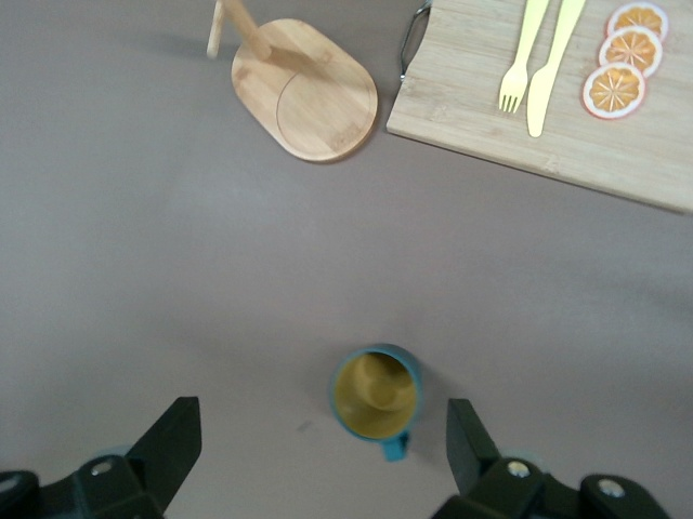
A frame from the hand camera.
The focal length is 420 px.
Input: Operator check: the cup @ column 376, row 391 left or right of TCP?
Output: right
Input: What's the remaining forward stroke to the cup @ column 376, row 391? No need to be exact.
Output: 11 in
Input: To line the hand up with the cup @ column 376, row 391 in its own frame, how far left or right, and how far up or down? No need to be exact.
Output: 1 in right, 4 in down
